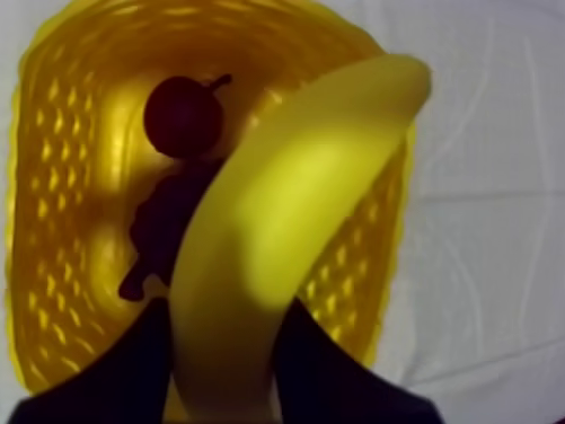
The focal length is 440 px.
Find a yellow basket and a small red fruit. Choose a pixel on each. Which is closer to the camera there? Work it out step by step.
Yellow basket: at (29, 226), depth ≈ 17.5 cm
Small red fruit: at (185, 112), depth ≈ 24.6 cm
Comparison: 17.5 < 24.6
Answer: yellow basket
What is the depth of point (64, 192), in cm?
20.6
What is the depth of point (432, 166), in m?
0.300
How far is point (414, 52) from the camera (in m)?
0.283
